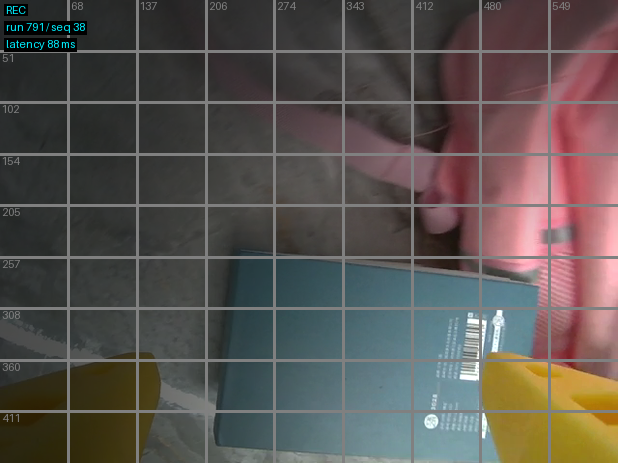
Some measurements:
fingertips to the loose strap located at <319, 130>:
141 mm.
